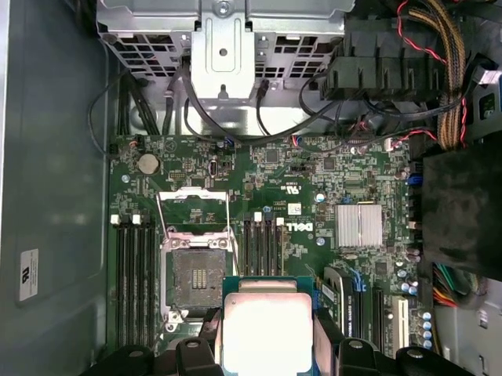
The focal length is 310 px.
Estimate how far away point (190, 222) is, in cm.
31.0
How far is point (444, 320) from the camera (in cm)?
30.0
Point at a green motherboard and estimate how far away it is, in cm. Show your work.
Pixel: (299, 201)
Edge pixels: (108, 242), (407, 248)
Size in the image = sqrt((407 - 108)^2 + (248 - 242)^2) = 299 px
Physical size ≈ 30.0 cm
Distance = focal length * physical size / size in the image = 310 * 30.0 / 299 = 31.1 cm
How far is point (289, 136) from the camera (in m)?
0.317
